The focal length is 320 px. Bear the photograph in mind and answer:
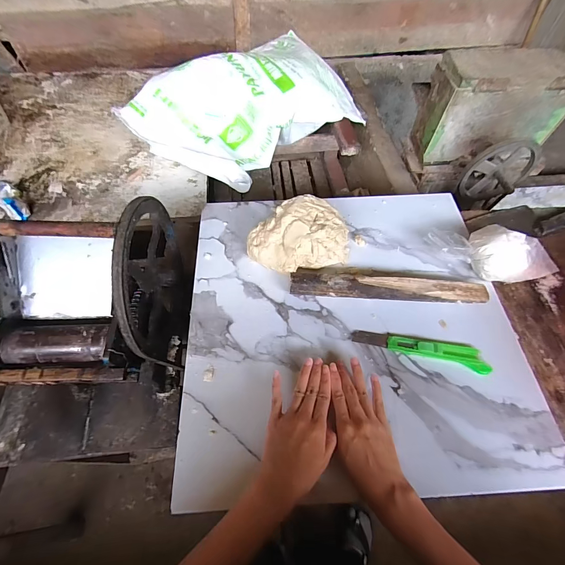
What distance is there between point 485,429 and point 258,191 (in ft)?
3.228

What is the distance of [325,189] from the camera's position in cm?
122.2

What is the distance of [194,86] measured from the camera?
0.900 m

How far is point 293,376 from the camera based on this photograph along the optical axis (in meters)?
0.452

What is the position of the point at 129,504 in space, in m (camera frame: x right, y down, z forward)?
(-0.511, 0.744, 1.058)

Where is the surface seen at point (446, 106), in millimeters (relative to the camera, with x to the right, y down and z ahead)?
(412, -442, 791)

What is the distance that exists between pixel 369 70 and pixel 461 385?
1427 millimetres

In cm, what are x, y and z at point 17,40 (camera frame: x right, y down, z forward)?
(-95.4, -87.3, 113.7)

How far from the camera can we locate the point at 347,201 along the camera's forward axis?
605 millimetres

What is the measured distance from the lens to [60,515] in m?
1.019

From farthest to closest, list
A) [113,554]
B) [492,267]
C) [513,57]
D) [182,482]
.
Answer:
[113,554], [513,57], [492,267], [182,482]

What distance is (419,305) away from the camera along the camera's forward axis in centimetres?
50.3

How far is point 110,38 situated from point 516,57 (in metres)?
1.338

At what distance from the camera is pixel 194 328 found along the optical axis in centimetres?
48.8

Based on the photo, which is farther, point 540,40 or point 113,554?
point 540,40

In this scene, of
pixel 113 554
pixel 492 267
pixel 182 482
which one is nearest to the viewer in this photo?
pixel 182 482

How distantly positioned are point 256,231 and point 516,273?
42.4 centimetres

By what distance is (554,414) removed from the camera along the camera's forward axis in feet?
1.399

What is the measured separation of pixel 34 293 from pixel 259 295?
35.9 centimetres

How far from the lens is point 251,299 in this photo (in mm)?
514

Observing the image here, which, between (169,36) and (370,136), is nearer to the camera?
(370,136)

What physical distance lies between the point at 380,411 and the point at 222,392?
0.212 meters

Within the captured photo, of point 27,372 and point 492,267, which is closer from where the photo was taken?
point 27,372
